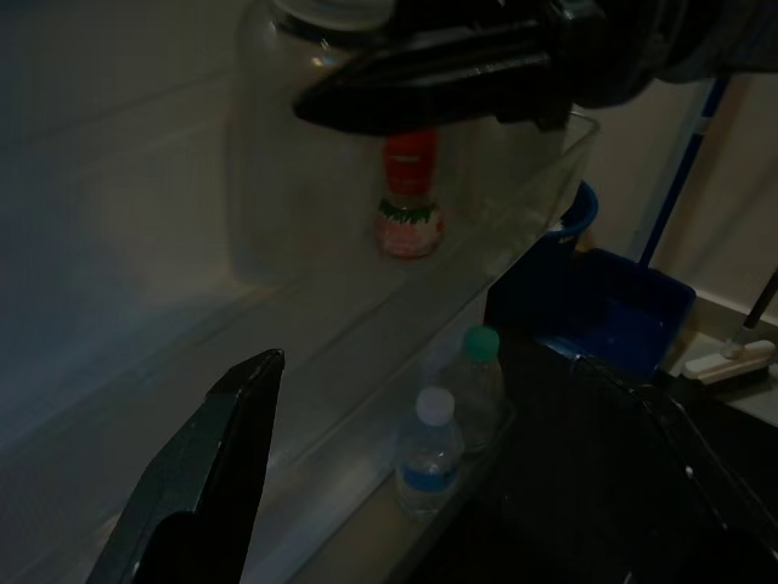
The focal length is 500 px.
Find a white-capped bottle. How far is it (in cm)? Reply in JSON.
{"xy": [430, 438], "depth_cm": 42.6}
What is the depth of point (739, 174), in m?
0.829
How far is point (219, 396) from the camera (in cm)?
8.4
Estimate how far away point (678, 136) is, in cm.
84.7
